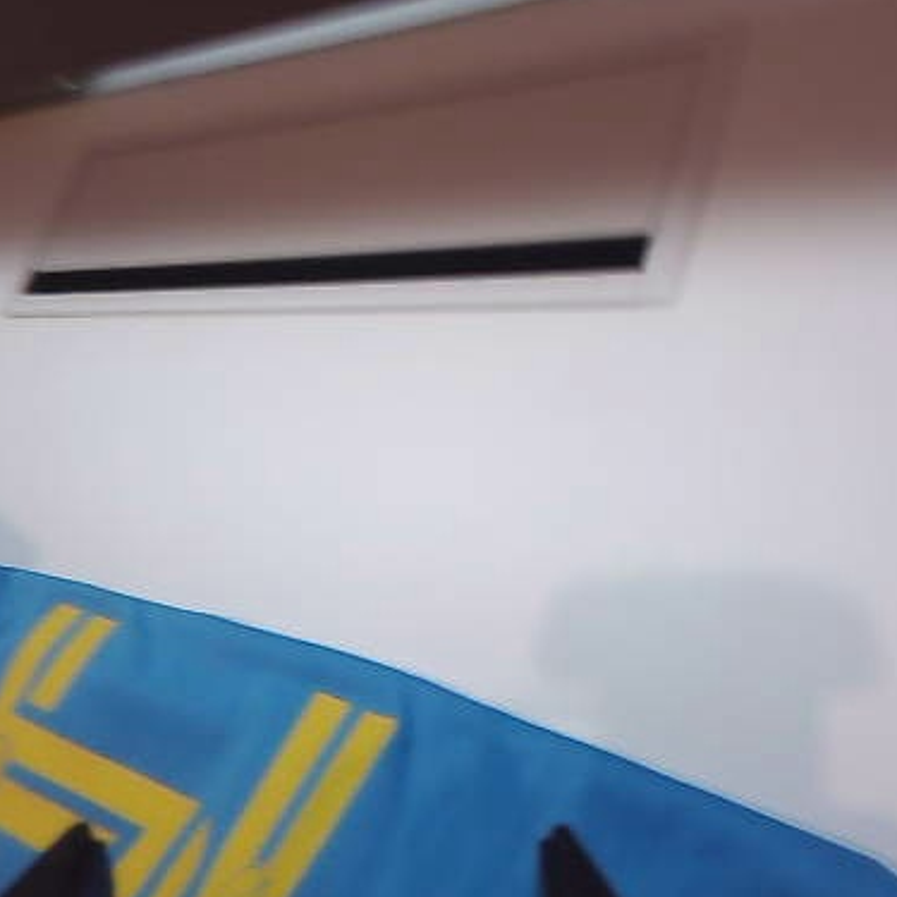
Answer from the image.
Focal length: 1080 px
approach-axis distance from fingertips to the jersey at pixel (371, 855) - 14 centimeters
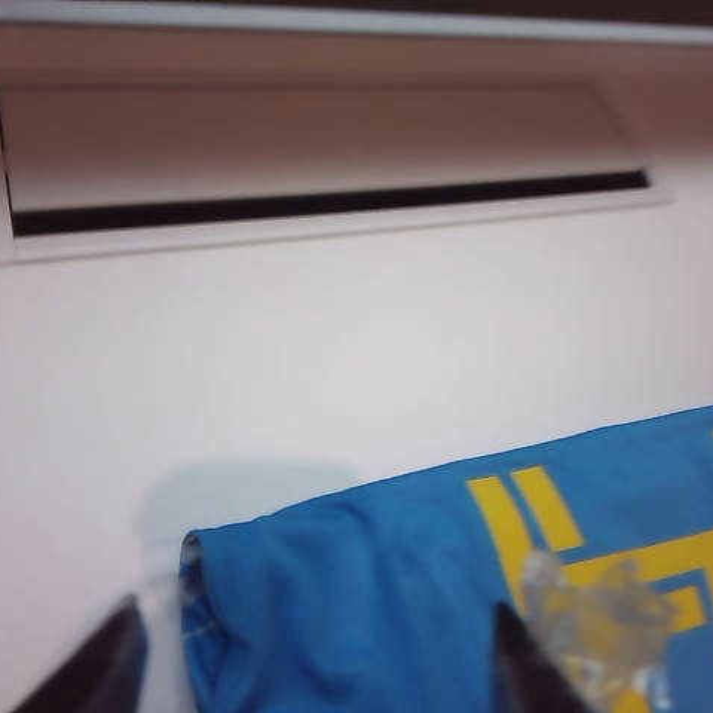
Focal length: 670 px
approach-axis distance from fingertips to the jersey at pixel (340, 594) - 11 centimeters
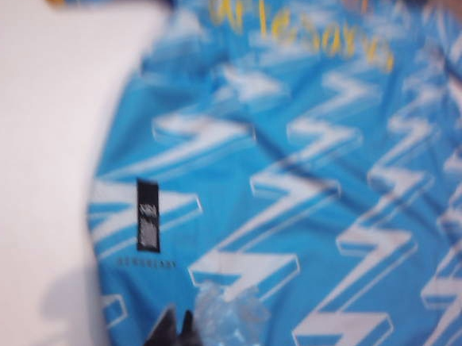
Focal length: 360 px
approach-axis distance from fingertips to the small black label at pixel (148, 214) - 14 centimeters
